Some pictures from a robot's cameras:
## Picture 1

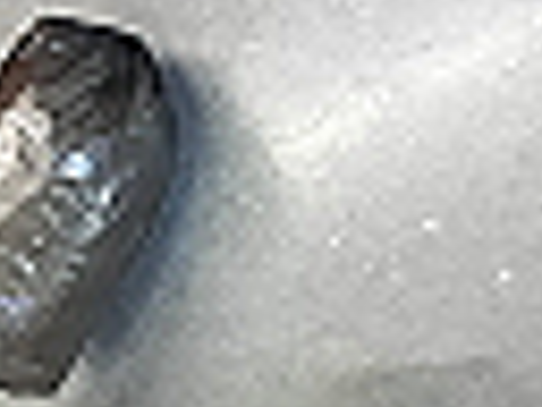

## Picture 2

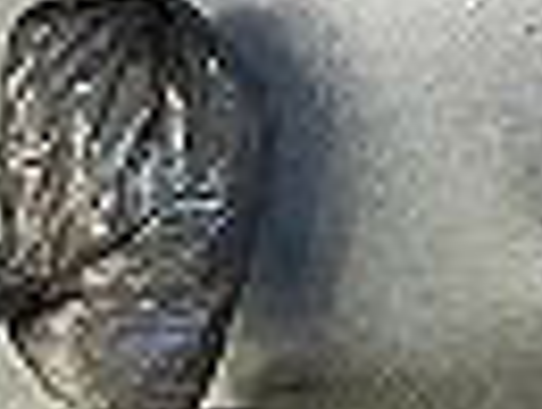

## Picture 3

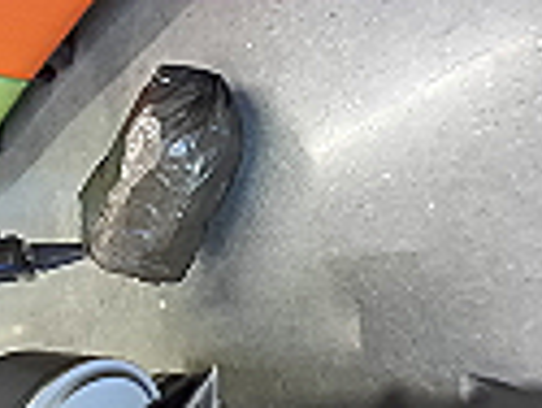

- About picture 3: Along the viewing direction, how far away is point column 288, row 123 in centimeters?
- It's 67.0 cm away.
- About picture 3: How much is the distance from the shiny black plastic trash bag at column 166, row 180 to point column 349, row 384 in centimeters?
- Roughly 41.7 cm.
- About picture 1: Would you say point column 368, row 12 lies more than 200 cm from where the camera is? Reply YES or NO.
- NO
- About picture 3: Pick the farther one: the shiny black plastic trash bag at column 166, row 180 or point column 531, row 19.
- The shiny black plastic trash bag at column 166, row 180.
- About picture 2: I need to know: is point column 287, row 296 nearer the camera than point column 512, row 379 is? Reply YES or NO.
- NO
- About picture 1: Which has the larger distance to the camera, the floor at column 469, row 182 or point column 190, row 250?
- point column 190, row 250
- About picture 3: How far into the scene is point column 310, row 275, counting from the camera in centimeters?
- About 64.2 cm.
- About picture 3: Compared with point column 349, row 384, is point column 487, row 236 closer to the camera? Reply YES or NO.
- YES
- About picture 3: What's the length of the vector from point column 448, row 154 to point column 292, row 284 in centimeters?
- I get 32.3 cm.
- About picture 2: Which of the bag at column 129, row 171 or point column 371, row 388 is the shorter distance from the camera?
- That would be the bag at column 129, row 171.
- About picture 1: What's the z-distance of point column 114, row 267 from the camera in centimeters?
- I'd say 72.0 cm.
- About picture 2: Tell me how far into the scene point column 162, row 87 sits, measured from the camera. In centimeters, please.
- It's about 57.6 cm away.
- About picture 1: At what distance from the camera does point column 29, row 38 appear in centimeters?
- That's 72.1 cm.
